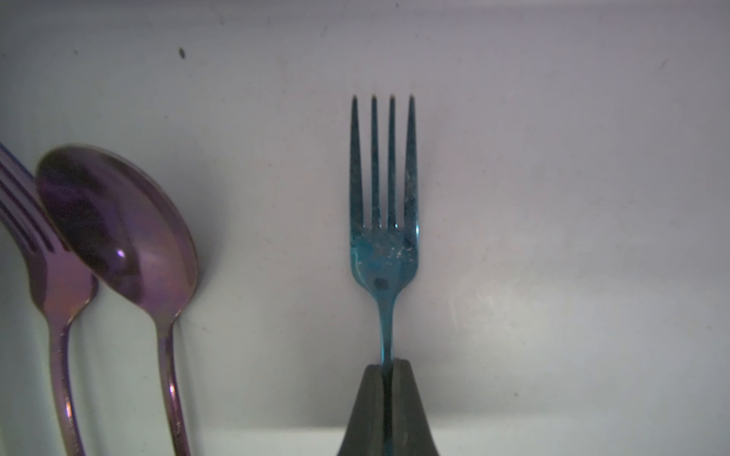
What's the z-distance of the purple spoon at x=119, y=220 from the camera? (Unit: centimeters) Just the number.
7.7
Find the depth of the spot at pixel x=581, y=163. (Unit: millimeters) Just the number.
83
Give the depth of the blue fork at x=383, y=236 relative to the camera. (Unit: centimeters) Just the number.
8.4
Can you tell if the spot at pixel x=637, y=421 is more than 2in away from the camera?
Yes.
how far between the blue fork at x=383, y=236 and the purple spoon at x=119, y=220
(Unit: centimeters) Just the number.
8.1
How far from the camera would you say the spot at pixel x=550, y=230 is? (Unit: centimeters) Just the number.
8.6
